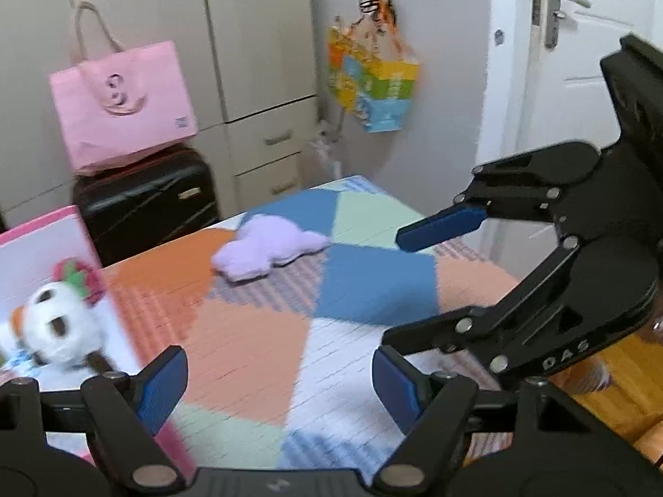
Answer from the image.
To end up at the lilac plush toy, does the black suitcase @ (134, 209) have to move farther from the camera or closer to it? -> closer
If the robot picked up the lilac plush toy and carried it to the pink tote bag @ (124, 107), would that object end up farther from the camera or closer to it than where it started? -> farther
Does the black suitcase @ (134, 209) have to move left or right to be centred horizontally in the picture? -> right
quick one: does the pink tote bag @ (124, 107) move right or left to get to the lilac plush toy? -> right
Regarding the picture, is the pink tote bag @ (124, 107) down or up from the black suitcase @ (134, 209)? -> up
